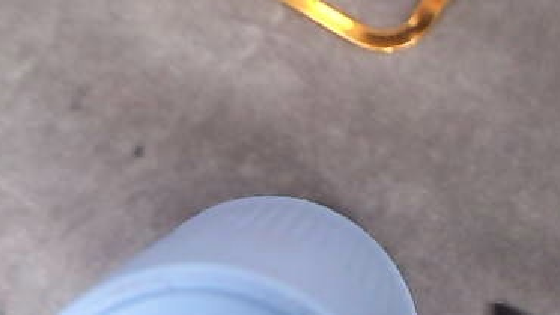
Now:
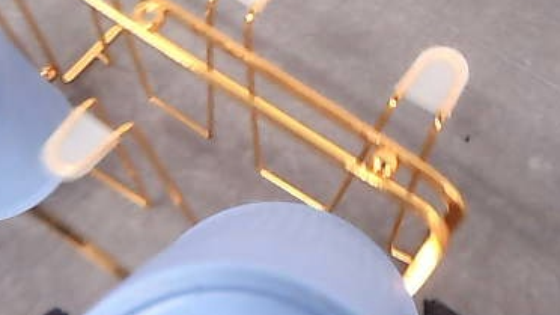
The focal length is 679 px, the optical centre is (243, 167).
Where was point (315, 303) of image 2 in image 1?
moved
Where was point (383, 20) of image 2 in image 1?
out of view
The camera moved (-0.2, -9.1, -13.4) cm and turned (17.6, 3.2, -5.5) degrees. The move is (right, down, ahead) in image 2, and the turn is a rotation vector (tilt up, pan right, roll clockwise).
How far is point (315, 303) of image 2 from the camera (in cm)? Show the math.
Match in image 1: it moved, so can't triangulate
Depth by eye ≈ 8.6 cm
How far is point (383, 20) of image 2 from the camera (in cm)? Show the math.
Match in image 1: out of view, so can't triangulate
Depth by eye ≈ 41.9 cm
